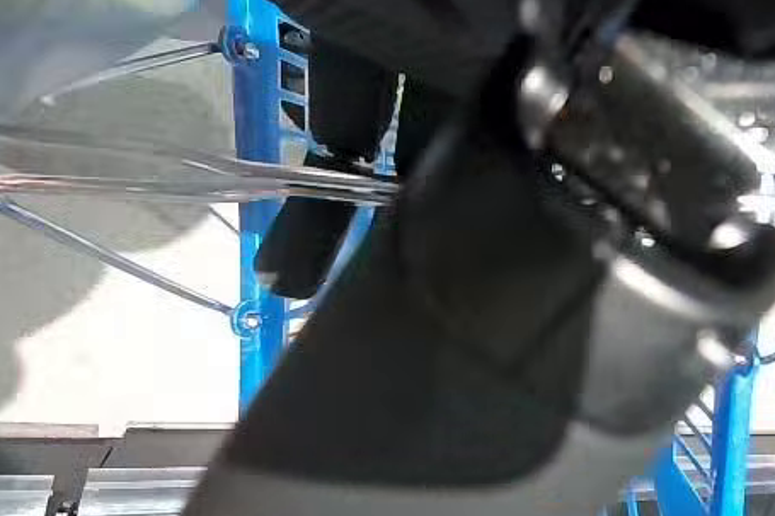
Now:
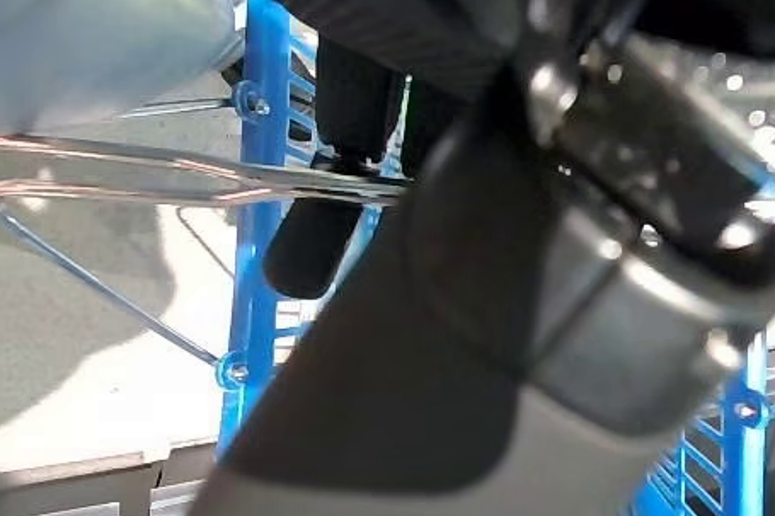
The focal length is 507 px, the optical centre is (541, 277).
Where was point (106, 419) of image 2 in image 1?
out of view
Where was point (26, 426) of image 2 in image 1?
out of view
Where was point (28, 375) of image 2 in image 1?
out of view
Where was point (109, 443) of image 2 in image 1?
out of view
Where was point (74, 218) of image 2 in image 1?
out of view
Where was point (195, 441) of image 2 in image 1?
[41, 431]
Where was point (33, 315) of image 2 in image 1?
out of view
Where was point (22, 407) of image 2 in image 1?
out of view
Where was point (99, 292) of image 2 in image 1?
out of view
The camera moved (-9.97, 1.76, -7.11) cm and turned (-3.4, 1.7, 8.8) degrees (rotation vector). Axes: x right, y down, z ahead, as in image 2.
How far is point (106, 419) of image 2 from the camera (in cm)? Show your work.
Same point in image 1: out of view, so can't triangulate
Depth ≈ 51.5 cm
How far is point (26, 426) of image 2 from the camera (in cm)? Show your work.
Same point in image 1: out of view, so can't triangulate
Depth ≈ 48.8 cm
